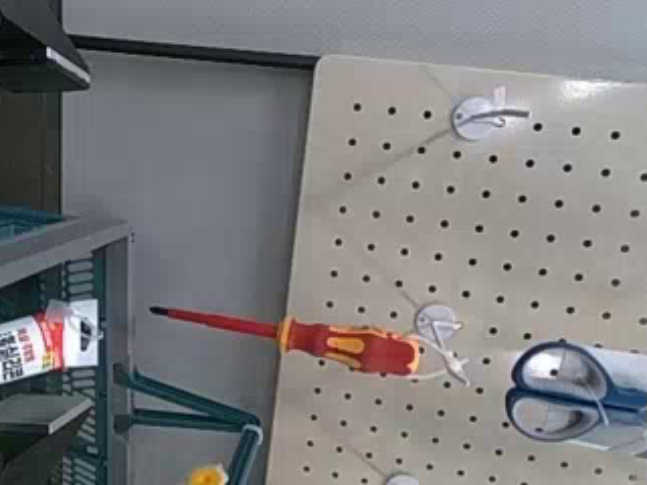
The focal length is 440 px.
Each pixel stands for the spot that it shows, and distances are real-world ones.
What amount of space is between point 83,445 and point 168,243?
197mm

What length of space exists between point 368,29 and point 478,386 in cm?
32.6

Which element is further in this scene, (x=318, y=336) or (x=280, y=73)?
(x=280, y=73)

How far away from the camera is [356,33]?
36.8 centimetres

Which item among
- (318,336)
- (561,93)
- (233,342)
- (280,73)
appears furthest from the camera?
(233,342)

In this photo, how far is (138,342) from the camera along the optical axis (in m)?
0.47

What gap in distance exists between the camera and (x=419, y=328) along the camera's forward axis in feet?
1.29

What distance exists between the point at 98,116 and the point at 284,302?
0.866 feet

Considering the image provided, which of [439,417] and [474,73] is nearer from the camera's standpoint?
[474,73]

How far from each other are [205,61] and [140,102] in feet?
0.25

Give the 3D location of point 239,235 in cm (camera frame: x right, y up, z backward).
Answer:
(-8.4, 0.7, -43.3)

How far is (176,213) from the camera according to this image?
43.6 cm

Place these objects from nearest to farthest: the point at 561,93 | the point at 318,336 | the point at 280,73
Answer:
the point at 318,336, the point at 561,93, the point at 280,73

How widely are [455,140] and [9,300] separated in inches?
14.95

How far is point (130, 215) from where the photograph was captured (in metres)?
0.44

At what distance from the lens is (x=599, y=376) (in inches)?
11.57

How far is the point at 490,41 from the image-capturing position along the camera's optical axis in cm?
36.4

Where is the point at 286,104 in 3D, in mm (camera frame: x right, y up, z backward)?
(-35, 128, -406)

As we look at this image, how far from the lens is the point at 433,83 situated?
1.185 feet

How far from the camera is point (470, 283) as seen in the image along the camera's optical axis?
0.39m

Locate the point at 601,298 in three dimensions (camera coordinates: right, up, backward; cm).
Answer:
(23.1, -4.7, -37.6)

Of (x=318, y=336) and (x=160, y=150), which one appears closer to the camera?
(x=318, y=336)

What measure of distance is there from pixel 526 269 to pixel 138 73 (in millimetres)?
398
